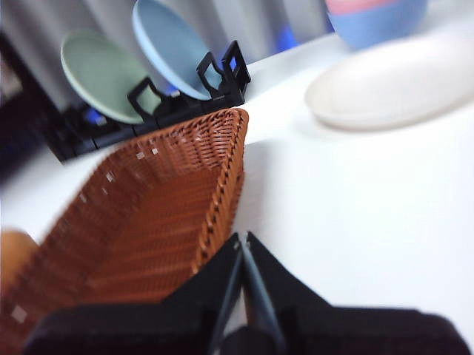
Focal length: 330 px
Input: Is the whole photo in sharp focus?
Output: No, much of the photo looks soft or blurry.
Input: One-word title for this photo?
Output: Tableware
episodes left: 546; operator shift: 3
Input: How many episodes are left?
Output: There are 546 episodes left.
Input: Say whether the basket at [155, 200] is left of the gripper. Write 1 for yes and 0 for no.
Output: 1
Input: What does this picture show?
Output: A robot gripper is over a white surface beside a brown basket, with a black rack holding plates behind it and pale dishes at the upper right.
